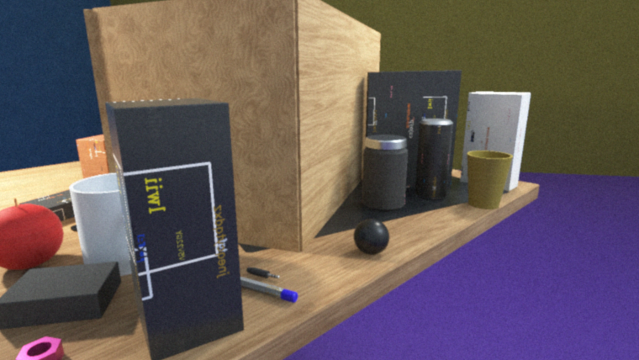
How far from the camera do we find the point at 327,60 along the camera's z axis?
19.70 inches

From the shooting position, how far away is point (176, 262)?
0.897 ft

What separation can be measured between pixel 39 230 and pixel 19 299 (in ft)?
0.354

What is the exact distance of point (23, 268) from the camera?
0.406m

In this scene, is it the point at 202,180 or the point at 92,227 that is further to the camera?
the point at 92,227

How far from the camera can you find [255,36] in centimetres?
40.9

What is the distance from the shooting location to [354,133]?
68.6 cm

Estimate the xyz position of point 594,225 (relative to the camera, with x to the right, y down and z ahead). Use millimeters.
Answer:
(1683, 277, 2401)

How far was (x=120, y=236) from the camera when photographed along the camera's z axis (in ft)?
1.299

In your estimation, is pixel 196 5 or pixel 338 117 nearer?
pixel 196 5

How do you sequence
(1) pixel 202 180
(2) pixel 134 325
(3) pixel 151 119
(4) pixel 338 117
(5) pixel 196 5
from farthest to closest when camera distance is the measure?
(4) pixel 338 117 > (5) pixel 196 5 > (2) pixel 134 325 > (1) pixel 202 180 > (3) pixel 151 119

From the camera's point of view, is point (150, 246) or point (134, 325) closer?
point (150, 246)

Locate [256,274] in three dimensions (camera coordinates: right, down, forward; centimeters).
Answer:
(-6.8, 10.3, 40.5)

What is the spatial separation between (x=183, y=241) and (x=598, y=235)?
8.621 feet

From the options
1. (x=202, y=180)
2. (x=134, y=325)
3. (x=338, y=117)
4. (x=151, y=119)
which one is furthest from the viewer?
(x=338, y=117)

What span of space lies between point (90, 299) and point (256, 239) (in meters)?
0.199

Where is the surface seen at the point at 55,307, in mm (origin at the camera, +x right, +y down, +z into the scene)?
(-234, 113, 321)

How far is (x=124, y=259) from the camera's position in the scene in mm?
403

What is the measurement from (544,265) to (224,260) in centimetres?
202.2

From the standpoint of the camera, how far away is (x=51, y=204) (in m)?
0.556

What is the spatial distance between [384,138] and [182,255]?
0.394m

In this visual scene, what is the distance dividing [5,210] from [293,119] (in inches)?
13.28

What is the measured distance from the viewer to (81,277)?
35.2 cm
